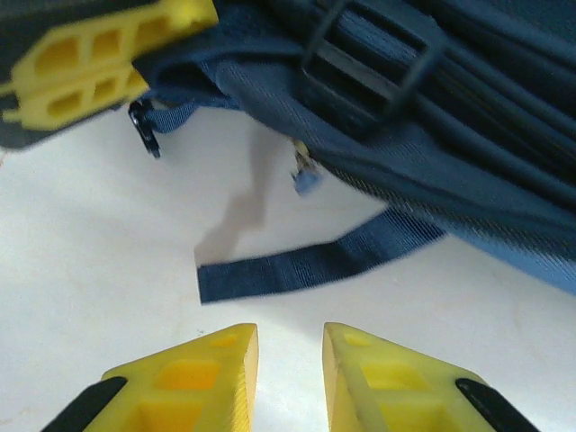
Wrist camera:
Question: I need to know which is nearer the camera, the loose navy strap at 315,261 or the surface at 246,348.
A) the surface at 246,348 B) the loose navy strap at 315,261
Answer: A

